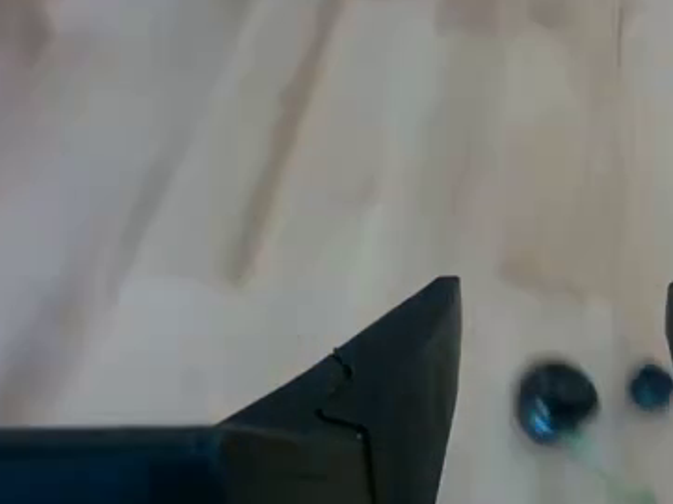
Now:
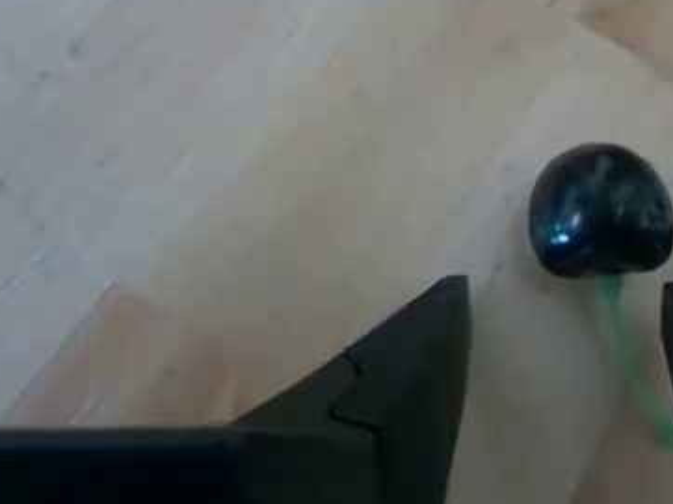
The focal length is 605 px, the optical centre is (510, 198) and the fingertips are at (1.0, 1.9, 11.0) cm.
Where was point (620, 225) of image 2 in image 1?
[566, 403]
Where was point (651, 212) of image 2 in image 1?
[580, 390]
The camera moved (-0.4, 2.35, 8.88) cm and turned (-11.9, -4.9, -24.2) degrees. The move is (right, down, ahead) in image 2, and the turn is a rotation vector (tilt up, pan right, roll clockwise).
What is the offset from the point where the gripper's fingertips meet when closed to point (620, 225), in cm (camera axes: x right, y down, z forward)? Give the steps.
Match in image 1: (566, 403)
Lens distortion: small
With the camera's turn undone = (566, 403) rotated by (11.9, 4.9, 24.2) degrees = (553, 290)
Shift in x = 553 - 620 = -67 px
Pixels from centre = 553 - 510 = 43 px
Depth = (focal length * move right - pixels from centre * move ahead) / shift = (605 * (-0.4) - 43 * 8.88) / (-67) = (-242 - 381.84) / (-67) = -623.84 / (-67) = 9.3 cm
Right of the camera = (x - centre x) * depth / focal length = (620 - 510) * 9.3 / 605 = 1.7 cm
Down from the camera = (y - centre y) * depth / focal length = (225 - 198) * 9.3 / 605 = 0.4 cm
From the fingertips = (right, down, depth) - fingertips = (1.7, 0.4, 9.3) - (1.0, 1.9, 11.0) = (0.7, -1.5, -1.7) cm
Would the fingertips close on that exact spot? no
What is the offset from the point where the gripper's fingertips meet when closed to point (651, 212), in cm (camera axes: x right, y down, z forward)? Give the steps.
Match in image 1: (580, 390)
Lens distortion: small
With the camera's turn undone = (580, 390) rotated by (11.9, 4.9, 24.2) degrees = (571, 285)
Shift in x = 571 - 651 = -80 px
Pixels from centre = 571 - 510 = 61 px
Depth = (focal length * move right - pixels from centre * move ahead) / shift = (605 * (-0.4) - 61 * 8.88) / (-80) = (-242 - 541.68) / (-80) = -783.68 / (-80) = 9.8 cm
Right of the camera = (x - centre x) * depth / focal length = (651 - 510) * 9.8 / 605 = 2.3 cm
Down from the camera = (y - centre y) * depth / focal length = (212 - 198) * 9.8 / 605 = 0.2 cm
From the fingertips = (right, down, depth) - fingertips = (2.3, 0.2, 9.8) - (1.0, 1.9, 11.0) = (1.3, -1.7, -1.2) cm
Would the fingertips close on that exact spot? no
